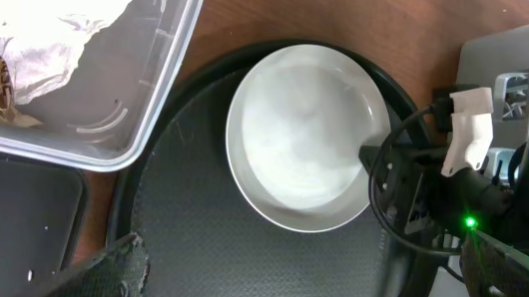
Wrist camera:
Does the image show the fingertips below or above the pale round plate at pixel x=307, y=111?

below

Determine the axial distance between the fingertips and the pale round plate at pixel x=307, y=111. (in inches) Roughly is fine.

about 10 inches

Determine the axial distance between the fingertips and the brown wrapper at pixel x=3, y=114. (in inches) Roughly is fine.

about 4 inches

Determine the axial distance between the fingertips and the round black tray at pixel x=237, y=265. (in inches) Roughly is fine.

about 6 inches

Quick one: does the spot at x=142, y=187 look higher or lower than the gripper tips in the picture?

higher

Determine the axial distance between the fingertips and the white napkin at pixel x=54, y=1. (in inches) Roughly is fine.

about 7 inches

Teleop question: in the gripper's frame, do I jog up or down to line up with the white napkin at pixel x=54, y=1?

up

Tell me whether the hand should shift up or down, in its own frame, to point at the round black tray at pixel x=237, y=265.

down

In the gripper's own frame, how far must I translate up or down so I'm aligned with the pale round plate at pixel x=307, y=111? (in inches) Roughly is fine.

down: 2 inches

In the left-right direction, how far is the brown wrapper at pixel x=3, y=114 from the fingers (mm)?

left: 189 millimeters

